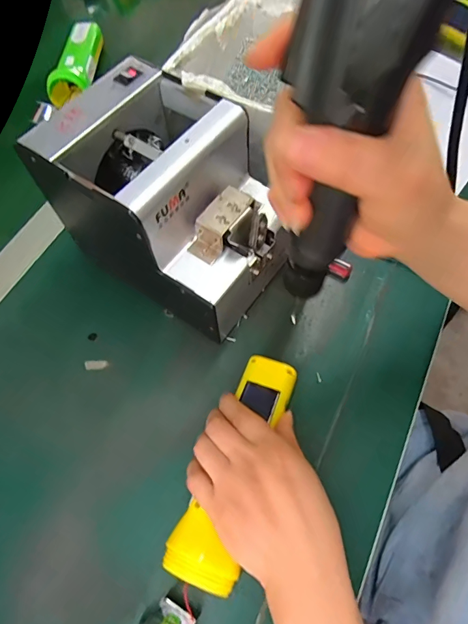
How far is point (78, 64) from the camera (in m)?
0.52
